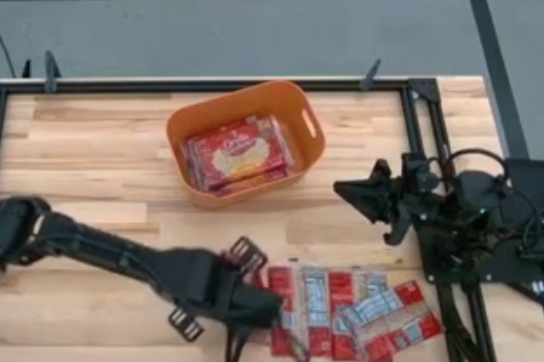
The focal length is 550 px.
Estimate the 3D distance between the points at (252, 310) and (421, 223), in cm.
32.0
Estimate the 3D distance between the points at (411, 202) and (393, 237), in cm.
8.0
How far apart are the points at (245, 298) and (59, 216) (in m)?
0.26
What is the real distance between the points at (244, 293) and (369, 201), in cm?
26.6
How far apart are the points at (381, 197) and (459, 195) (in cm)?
10.7
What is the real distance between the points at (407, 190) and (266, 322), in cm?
31.0
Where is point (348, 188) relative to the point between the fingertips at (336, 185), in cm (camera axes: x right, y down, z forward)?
1.5, 0.5, -1.5
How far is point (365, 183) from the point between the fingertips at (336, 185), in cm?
4.8
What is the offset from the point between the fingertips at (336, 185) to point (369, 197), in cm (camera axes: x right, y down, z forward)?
4.6, 1.8, -1.8
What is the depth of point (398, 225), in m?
0.78
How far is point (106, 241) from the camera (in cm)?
68.3
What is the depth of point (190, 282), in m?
0.68
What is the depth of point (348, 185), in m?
0.87
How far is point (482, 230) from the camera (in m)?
0.83
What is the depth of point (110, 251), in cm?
68.0
